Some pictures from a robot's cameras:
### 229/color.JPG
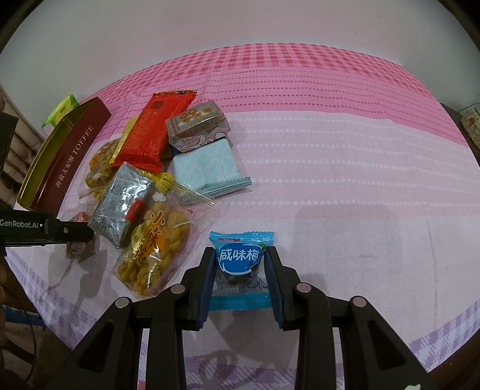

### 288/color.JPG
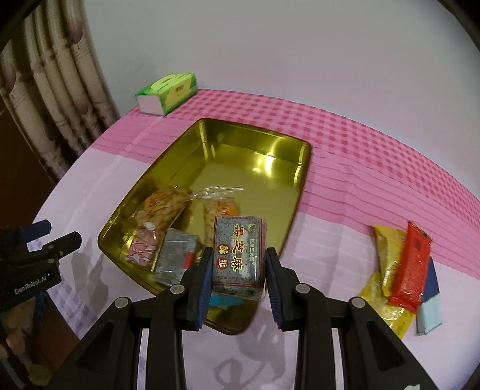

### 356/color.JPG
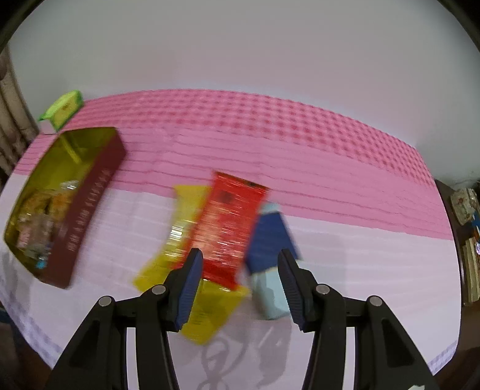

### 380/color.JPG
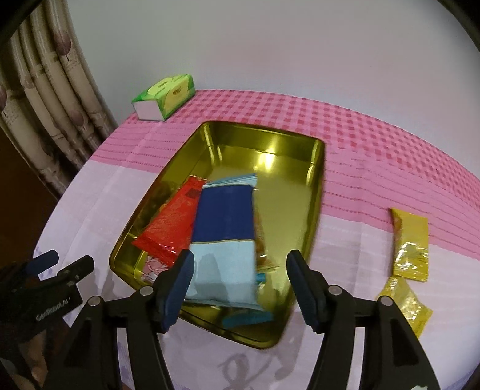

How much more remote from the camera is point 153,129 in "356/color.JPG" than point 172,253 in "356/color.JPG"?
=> Relative to point 172,253 in "356/color.JPG", point 153,129 in "356/color.JPG" is further back by 0.132 metres.
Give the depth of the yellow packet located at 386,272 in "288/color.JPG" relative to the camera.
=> Seen from the camera, the yellow packet located at 386,272 in "288/color.JPG" lies at a depth of 0.149 metres.
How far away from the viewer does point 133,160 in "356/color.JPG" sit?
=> The camera is separated from point 133,160 in "356/color.JPG" by 0.251 metres.
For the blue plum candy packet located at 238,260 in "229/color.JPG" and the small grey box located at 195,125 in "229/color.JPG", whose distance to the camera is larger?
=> Of the blue plum candy packet located at 238,260 in "229/color.JPG" and the small grey box located at 195,125 in "229/color.JPG", the more remote from the camera is the small grey box.
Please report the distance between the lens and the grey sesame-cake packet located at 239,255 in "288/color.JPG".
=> The grey sesame-cake packet located at 239,255 in "288/color.JPG" sits 0.105 metres from the camera.
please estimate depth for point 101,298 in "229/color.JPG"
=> Measured from the camera, point 101,298 in "229/color.JPG" is 0.124 metres away.
